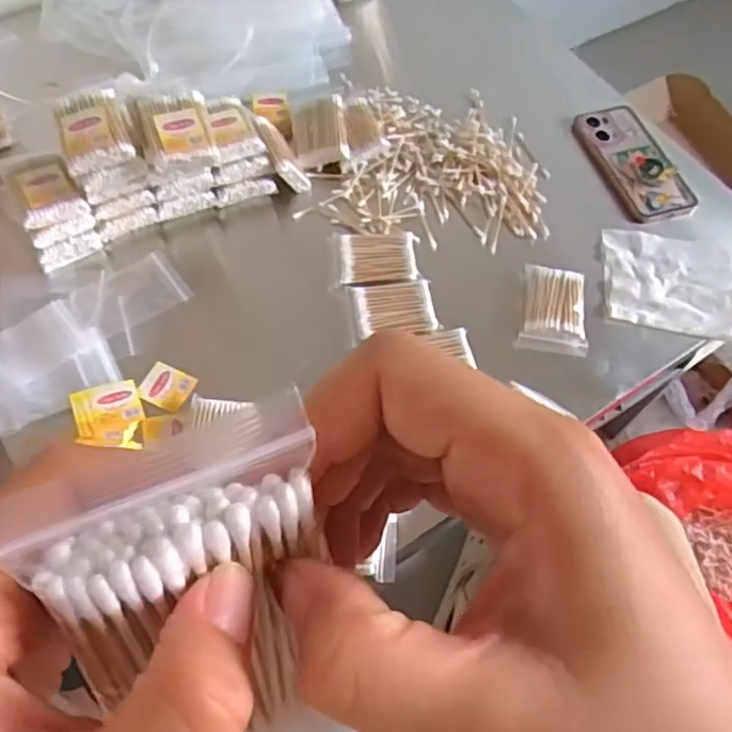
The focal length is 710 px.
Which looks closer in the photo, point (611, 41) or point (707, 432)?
point (707, 432)

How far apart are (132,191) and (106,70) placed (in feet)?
0.721

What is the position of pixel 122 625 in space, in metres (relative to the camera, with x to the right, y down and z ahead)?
(-0.050, 0.053, 0.145)

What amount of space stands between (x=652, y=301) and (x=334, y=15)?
19.95 inches

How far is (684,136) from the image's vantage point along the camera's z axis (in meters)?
1.295

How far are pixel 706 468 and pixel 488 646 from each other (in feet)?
3.227

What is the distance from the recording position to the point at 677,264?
28.94 inches

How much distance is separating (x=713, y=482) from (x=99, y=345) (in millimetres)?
835

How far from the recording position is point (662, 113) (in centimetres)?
129.2

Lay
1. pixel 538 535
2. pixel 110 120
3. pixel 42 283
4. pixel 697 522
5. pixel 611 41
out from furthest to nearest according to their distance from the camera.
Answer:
1. pixel 611 41
2. pixel 697 522
3. pixel 42 283
4. pixel 110 120
5. pixel 538 535

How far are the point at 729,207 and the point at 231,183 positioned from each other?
0.535 m

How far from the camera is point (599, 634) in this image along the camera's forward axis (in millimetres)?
133

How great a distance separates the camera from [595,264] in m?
0.742

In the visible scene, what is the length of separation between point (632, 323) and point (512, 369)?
4.92 inches

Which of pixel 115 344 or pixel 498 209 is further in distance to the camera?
pixel 498 209

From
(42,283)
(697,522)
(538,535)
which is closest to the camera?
(538,535)

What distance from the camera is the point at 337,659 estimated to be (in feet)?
0.423

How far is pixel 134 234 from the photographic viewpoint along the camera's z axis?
720mm

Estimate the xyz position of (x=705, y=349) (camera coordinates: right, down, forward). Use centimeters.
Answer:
(35.0, -1.7, 72.9)

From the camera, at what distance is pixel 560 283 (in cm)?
69.5

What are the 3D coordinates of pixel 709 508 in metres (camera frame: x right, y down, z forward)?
(0.498, 0.207, 1.030)

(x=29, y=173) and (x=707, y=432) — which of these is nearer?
(x=29, y=173)

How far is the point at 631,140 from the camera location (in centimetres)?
80.4
